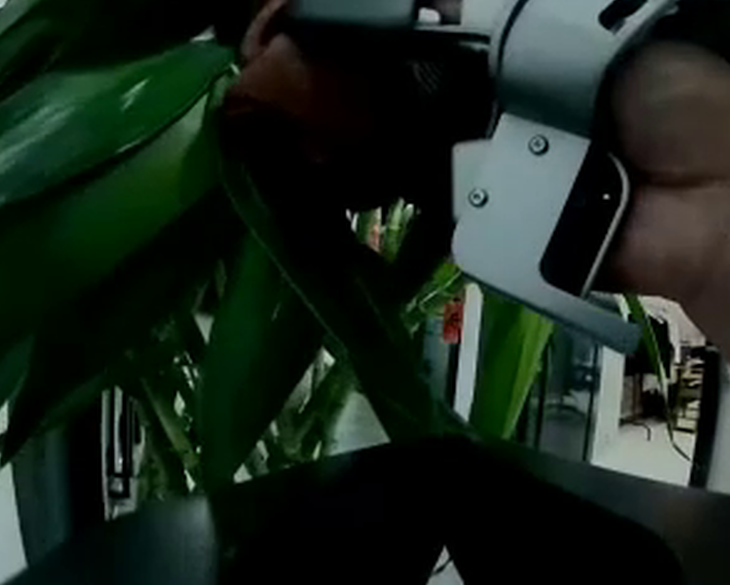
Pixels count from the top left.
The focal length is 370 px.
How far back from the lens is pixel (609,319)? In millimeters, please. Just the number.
96
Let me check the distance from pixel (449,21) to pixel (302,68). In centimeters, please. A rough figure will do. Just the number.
6
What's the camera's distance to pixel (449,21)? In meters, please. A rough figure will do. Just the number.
0.11
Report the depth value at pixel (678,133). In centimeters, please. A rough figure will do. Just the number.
8
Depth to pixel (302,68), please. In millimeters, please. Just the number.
140
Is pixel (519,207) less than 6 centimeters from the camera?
No
